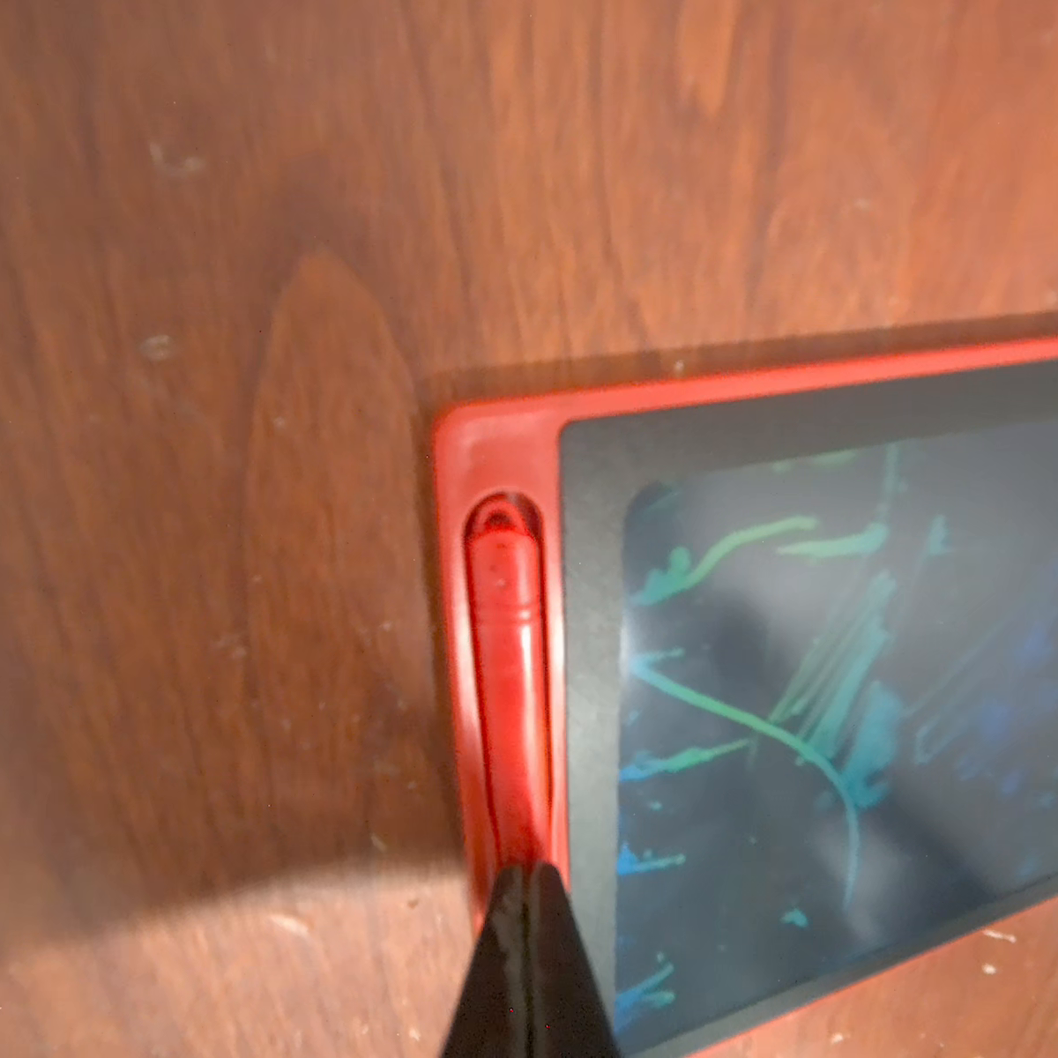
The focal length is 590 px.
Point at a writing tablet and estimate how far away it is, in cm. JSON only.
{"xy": [929, 592], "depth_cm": 10.1}
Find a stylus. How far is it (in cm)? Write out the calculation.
Pixel: (506, 592)
Opposite edges: (500, 495), (522, 865)
Size in the image = sqrt((522 - 500)^2 + (865 - 495)^2) = 371 px
Real size ≈ 5.1 cm
Depth = focal length * real size / size in the image = 590 * 5.1 / 371 = 8.1 cm
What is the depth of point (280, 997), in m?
0.097
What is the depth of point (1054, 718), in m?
0.127
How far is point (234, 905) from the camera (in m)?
0.087
